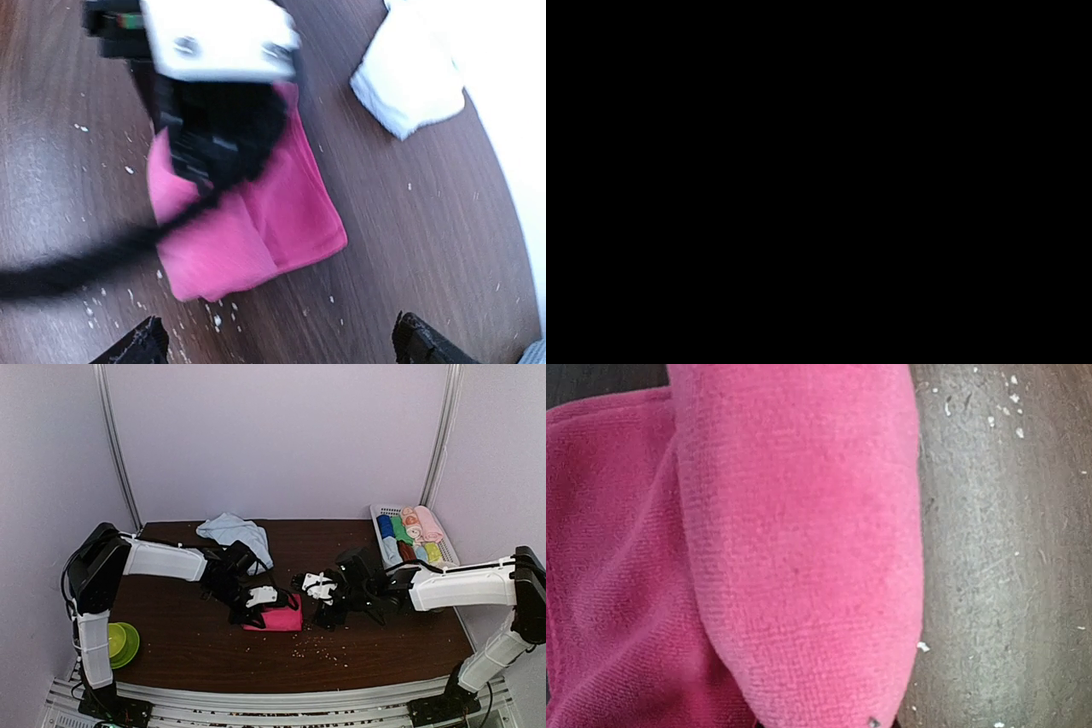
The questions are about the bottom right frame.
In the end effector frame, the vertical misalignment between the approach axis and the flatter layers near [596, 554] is 31 mm up.
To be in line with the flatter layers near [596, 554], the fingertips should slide 76 mm left.
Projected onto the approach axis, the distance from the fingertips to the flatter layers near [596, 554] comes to 18 mm.
